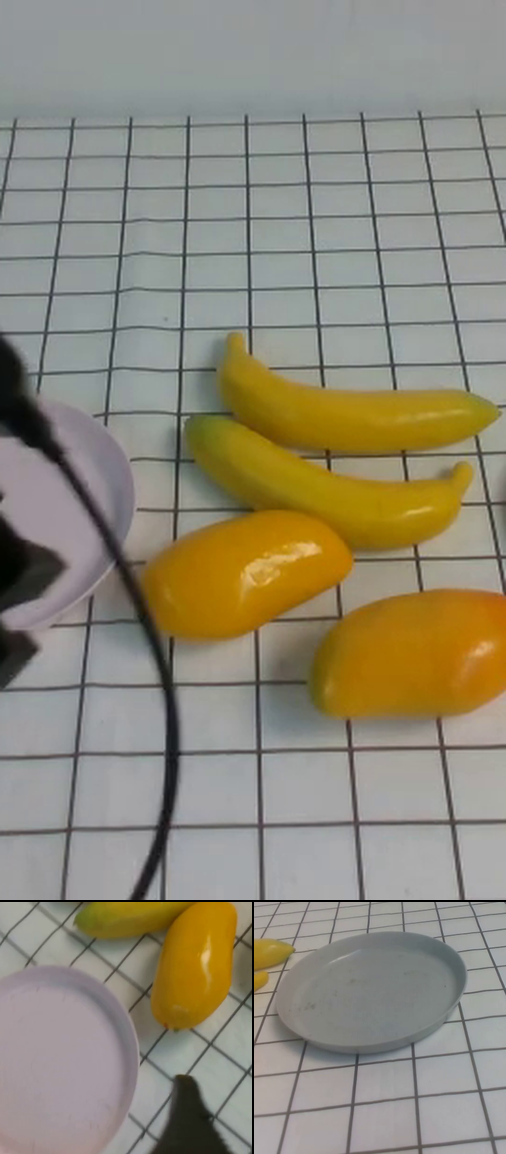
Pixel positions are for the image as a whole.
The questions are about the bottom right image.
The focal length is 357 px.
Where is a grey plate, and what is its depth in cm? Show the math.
Position in the image: (372, 989)
Edges: (277, 1011), (466, 975)
Span in pixels = sqrt((466 - 277)^2 + (1011 - 975)^2) = 192 px
Real span ≈ 18.4 cm
Distance from the camera = focal length * real span / span in pixels = 357 * 18.4 / 192 = 34.2 cm
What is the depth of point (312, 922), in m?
0.51
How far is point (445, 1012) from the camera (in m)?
0.32
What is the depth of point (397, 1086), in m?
0.28
